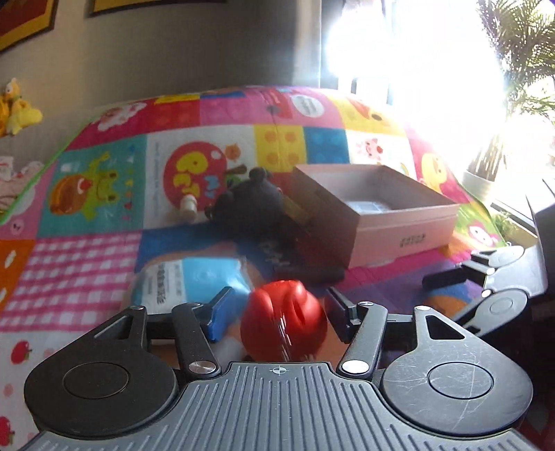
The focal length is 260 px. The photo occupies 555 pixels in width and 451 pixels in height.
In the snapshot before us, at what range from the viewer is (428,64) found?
177.6 cm

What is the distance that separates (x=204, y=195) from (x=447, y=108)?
2359mm

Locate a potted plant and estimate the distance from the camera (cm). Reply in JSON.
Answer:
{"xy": [486, 173], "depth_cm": 132.2}

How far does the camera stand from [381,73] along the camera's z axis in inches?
92.28

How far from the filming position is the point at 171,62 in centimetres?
97.4

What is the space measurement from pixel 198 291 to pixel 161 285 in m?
0.031

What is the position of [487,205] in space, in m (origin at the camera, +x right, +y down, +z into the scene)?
(1.463, -0.173, 1.367)

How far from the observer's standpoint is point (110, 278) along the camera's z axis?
0.252 m

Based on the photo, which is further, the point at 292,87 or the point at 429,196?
the point at 292,87

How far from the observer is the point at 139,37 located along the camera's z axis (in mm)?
841

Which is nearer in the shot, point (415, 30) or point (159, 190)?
point (159, 190)

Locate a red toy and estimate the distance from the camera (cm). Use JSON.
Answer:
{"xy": [283, 320], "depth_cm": 11.1}

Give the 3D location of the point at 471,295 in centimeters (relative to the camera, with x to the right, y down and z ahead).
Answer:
(23.5, 7.9, 24.3)

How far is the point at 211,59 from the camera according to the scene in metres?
1.042

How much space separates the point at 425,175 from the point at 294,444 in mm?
691

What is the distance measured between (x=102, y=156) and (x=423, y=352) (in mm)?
513

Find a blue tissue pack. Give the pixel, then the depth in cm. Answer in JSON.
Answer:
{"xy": [189, 277], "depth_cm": 20.1}

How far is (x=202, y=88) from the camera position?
1.103 metres

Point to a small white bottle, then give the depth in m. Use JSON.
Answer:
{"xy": [189, 205], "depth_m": 0.371}

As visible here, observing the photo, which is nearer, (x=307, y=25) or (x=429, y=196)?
(x=429, y=196)

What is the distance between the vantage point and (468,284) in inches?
10.22
